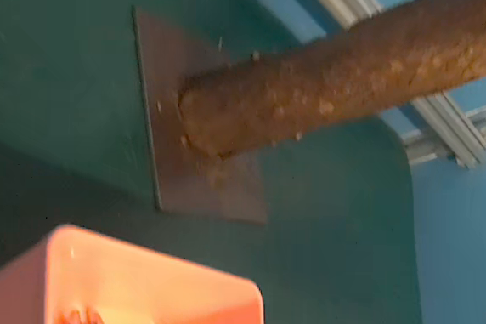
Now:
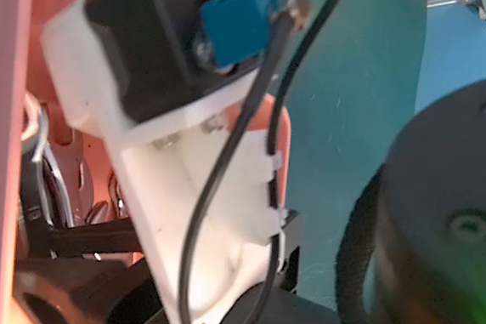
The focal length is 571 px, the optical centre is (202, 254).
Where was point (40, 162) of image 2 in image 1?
out of view
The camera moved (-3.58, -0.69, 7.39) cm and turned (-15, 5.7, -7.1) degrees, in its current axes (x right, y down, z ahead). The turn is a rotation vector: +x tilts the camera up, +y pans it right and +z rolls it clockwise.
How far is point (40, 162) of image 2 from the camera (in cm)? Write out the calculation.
In image 1: out of view, so can't triangulate
Depth by eye ≈ 23.3 cm
